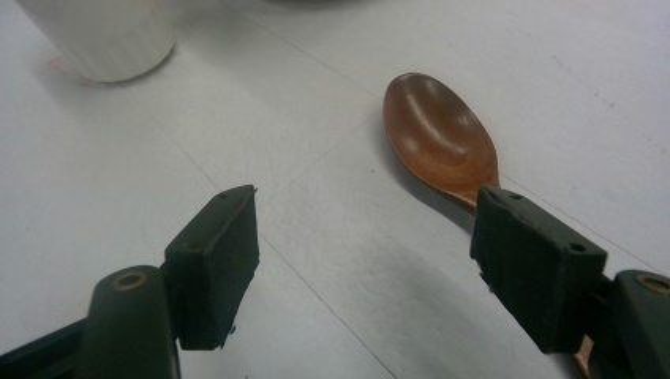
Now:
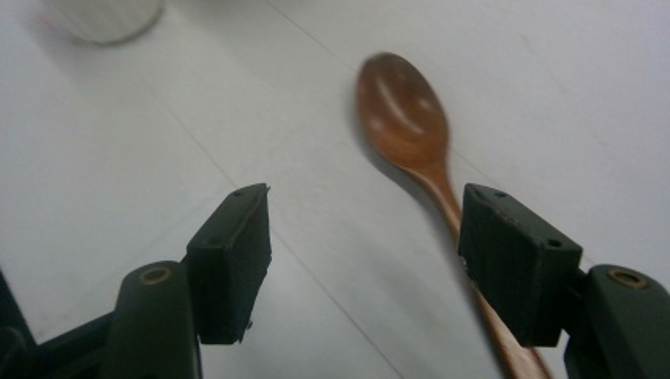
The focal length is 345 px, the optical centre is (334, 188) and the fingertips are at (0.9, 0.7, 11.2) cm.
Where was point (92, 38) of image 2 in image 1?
[101, 79]
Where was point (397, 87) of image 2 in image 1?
[431, 107]
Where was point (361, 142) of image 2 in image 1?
[393, 169]
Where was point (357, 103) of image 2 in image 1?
[386, 127]
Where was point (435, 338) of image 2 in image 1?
out of view
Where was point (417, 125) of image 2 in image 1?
[457, 146]
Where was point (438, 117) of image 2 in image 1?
[480, 137]
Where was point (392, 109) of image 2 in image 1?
[428, 130]
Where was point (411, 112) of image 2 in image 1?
[449, 133]
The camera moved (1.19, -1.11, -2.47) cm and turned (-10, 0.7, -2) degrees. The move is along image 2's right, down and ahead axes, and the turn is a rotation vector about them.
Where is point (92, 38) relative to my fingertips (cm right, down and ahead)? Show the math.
In image 1: (101, 79)
Lens distortion: small
Without the rotation = (101, 79) rotated by (10, -0.7, 2) degrees = (82, -2)
Disparity in y = -2 - 38 = -40 px
Pixels from centre = -2 - 188 = -190 px
Depth = (focal length * move down - pixels from centre * move ahead) / disparity = (345 * (-1.11) - (-190) * (-2.47)) / (-40) = (-382.95 - 469.3) / (-40) = -852.25 / (-40) = 21.3 cm
Right of the camera: about -15.1 cm
Down from the camera: about -9.4 cm
From the fingertips = (right, down, depth) - fingertips = (-15.1, -9.4, 21.3) - (0.9, 0.7, 11.2) = (-16.0, -10.1, 10.1) cm
If I closed now, would that point be between the fingertips? no
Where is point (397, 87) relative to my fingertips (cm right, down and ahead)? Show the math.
In image 1: (431, 107)
Lens distortion: small
Without the rotation = (431, 107) rotated by (10, -0.7, 2) degrees = (436, 44)
Disparity in y = 44 - 87 = -43 px
Pixels from centre = 44 - 188 = -144 px
Depth = (focal length * move down - pixels from centre * move ahead) / disparity = (345 * (-1.11) - (-144) * (-2.47)) / (-43) = (-382.95 - 355.68) / (-43) = -738.63 / (-43) = 17.2 cm
Right of the camera = (x - centre x) * depth / focal length = (397 - 334) * 17.2 / 345 = 3.1 cm
Down from the camera = (y - centre y) * depth / focal length = (87 - 188) * 17.2 / 345 = -5.0 cm
From the fingertips = (right, down, depth) - fingertips = (3.1, -5.0, 17.2) - (0.9, 0.7, 11.2) = (2.2, -5.7, 6.0) cm
If I closed now, would that point be between the fingertips? no
